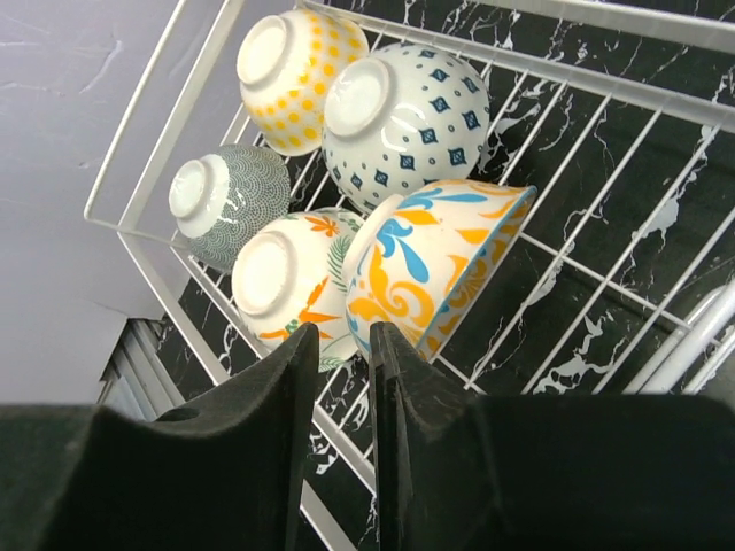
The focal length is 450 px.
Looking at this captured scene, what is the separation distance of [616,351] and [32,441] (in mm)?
273

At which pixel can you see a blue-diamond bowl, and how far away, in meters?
[402,109], 0.251 meters

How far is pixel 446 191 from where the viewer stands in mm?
186

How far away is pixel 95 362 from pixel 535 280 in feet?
1.768

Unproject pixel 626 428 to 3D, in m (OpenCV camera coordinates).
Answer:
(0.019, 0.011, 0.033)

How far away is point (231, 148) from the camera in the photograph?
0.369m

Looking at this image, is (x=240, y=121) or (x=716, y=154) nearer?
(x=716, y=154)

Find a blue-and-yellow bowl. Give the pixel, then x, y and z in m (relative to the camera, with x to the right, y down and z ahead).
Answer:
(431,264), at (0.023, -0.006, 0.167)

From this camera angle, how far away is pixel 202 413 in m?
0.071

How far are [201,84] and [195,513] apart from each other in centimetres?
40.7

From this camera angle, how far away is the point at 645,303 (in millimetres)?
243

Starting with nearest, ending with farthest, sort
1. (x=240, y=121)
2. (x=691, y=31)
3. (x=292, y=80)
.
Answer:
(x=691, y=31) < (x=292, y=80) < (x=240, y=121)

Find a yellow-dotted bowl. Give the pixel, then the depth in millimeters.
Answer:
(299, 63), 320 millimeters

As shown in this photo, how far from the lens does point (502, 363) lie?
28.6 centimetres

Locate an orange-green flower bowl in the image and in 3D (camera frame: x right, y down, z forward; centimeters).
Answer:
(287, 287), at (-4.9, 0.5, 27.6)

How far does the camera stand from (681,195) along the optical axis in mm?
244

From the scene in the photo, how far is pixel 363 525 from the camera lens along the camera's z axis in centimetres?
32.3

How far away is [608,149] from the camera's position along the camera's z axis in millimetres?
271

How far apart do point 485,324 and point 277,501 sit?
234 millimetres

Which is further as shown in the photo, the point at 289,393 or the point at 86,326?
the point at 86,326

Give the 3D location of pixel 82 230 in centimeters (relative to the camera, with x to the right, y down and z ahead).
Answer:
(-30.0, -5.2, 46.9)

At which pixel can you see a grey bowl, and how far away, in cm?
[230, 201], 34.9 cm
